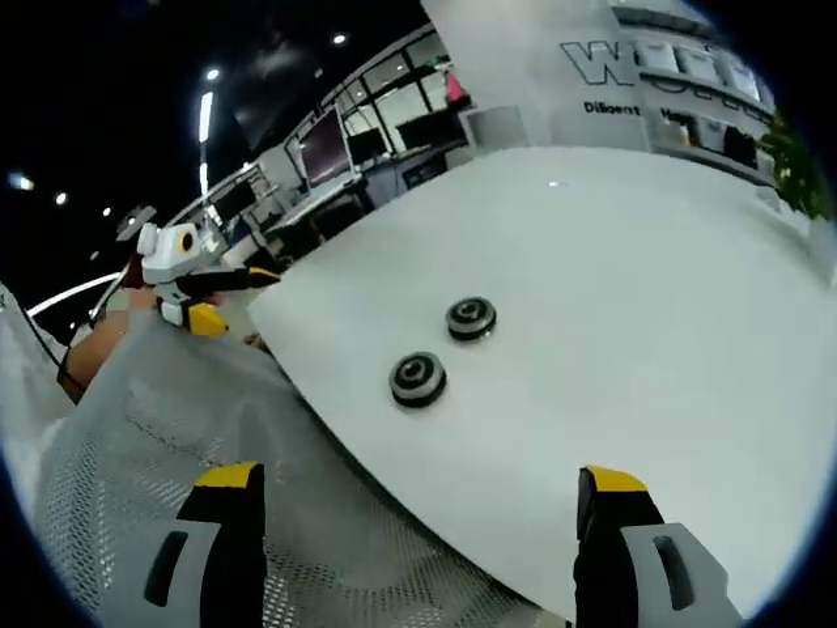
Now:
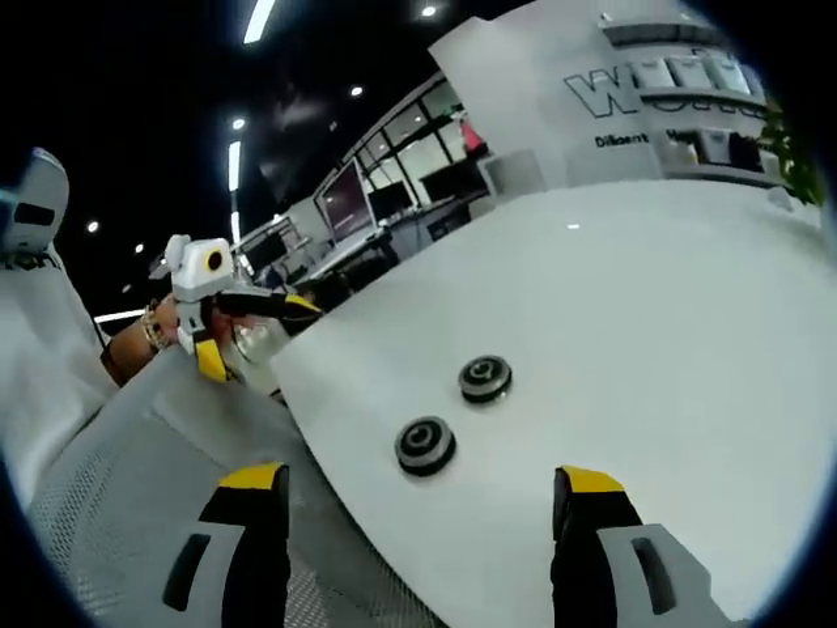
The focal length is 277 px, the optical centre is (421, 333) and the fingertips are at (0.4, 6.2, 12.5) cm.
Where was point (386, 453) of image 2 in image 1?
[380, 386]
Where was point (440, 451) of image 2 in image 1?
[432, 384]
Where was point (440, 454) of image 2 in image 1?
[432, 388]
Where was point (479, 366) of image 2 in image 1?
[466, 307]
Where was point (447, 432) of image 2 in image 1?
[439, 367]
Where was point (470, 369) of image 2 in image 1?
[457, 308]
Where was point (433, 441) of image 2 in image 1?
[426, 375]
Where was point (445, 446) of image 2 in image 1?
[437, 380]
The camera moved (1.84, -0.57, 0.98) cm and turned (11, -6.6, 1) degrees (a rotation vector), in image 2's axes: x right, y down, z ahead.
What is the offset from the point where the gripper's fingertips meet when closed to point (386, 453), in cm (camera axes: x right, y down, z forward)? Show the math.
Same point in image 1: (380, 386)
Lens distortion: too large to triangulate
Estimated depth ≈ 20.7 cm
Right of the camera ≈ -2.8 cm
Down from the camera ≈ 9.6 cm
Offset = (right, down, depth) - fingertips = (-2.8, 9.6, 20.7) - (0.4, 6.2, 12.5) = (-3.2, 3.4, 8.2) cm
Between the fingers? no
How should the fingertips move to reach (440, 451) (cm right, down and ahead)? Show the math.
Same point in image 1: (432, 384)
Lens distortion: small
Corrected for the turn = (432, 384) rotated by (-11, 6.6, -1) degrees = (467, 442)
Shift in x = 467 - 440 = 27 px
Pixels from centre = 467 - 421 = 46 px
Depth = (focal length × move right - pixels from centre × move ahead) / shift = (277 × 1.84 - 46 × 0.98) / 27 = (509.68 - 45.08) / 27 = 464.6 / 27 = 17.2 cm
Right of the camera ≈ 1.2 cm
Down from the camera ≈ 7.8 cm
Offset = (right, down, depth) - fingertips = (1.2, 7.8, 17.2) - (0.4, 6.2, 12.5) = (0.8, 1.6, 4.7) cm
Between the fingers? no
